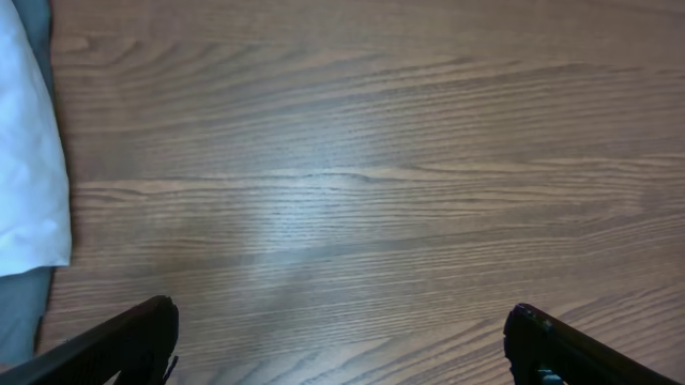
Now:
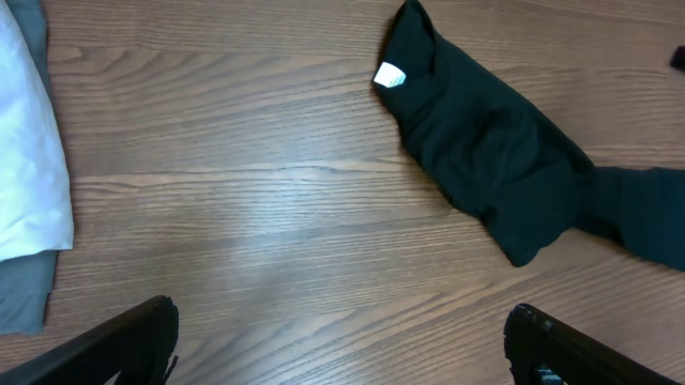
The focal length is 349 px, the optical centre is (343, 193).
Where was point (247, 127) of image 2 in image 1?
[270, 129]
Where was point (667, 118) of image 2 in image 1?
out of view
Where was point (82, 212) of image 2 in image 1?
[83, 222]
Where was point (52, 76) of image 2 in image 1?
[56, 68]
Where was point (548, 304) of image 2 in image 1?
[606, 335]
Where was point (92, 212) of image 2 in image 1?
[94, 222]
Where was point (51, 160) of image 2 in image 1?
[48, 163]
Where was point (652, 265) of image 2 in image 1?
out of view
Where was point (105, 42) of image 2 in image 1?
[115, 31]
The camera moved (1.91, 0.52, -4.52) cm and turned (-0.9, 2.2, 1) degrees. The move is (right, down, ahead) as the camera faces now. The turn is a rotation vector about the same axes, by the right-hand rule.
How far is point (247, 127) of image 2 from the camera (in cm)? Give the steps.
In image 1: (270, 129)
Lens distortion: small
Without the rotation = (270, 129) rotated by (0.9, -2.2, -1) degrees = (254, 124)
Shift in x = 254 - 247 = 7 px, too small to triangulate
Depth ≈ 36.1 cm
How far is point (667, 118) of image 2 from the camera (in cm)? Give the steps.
In image 1: out of view, so can't triangulate
Depth ≈ 56.0 cm
